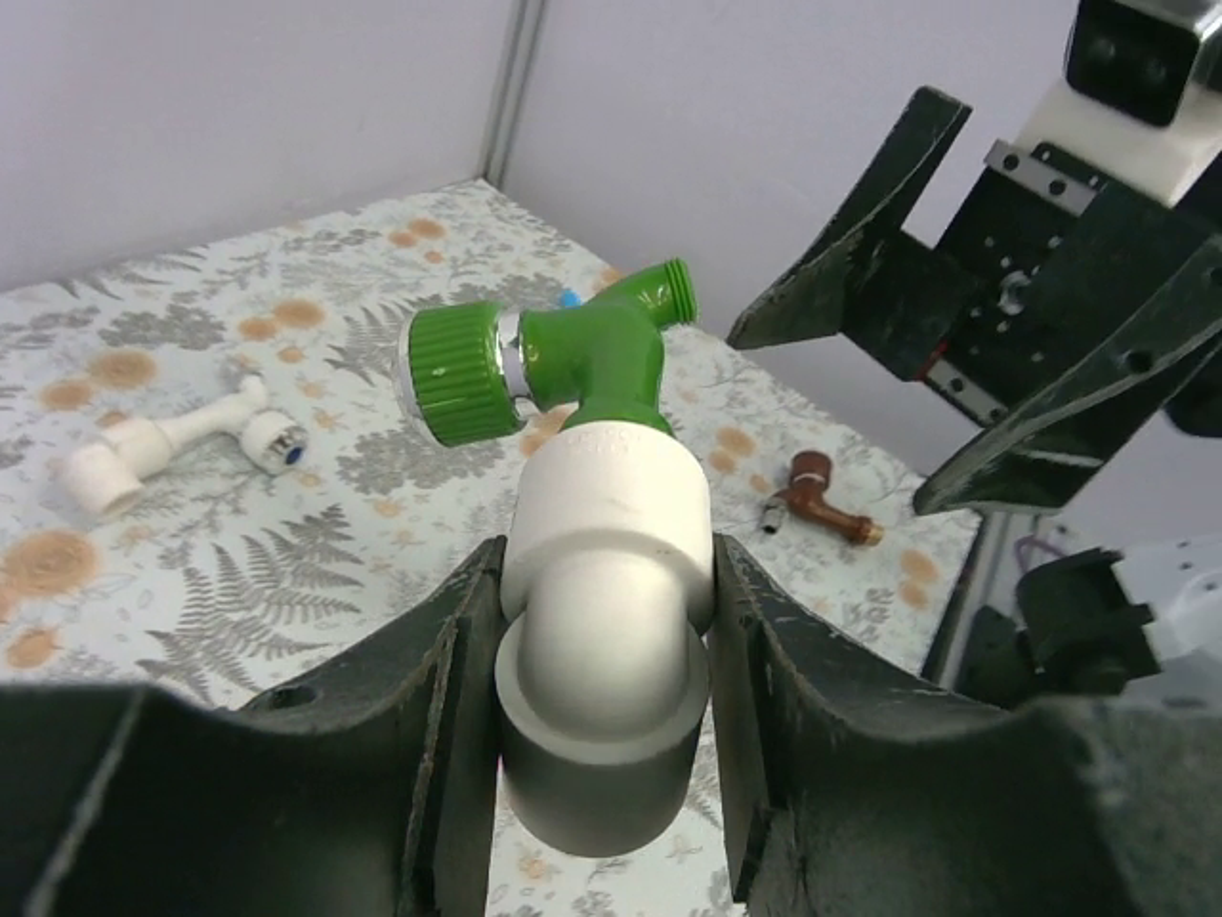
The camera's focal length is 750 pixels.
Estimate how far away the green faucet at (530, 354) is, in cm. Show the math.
Actual size ≈ 7.2 cm
Opposite edges: (395, 362), (664, 347)
Size in pixels = √((664 − 395)² + (362 − 347)²) = 269 px
Distance from the camera = focal length × actual size / size in pixels = 750 × 7.2 / 269 = 20.1 cm
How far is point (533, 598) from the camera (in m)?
0.110
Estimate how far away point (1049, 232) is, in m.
0.275
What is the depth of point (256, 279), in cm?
65.6
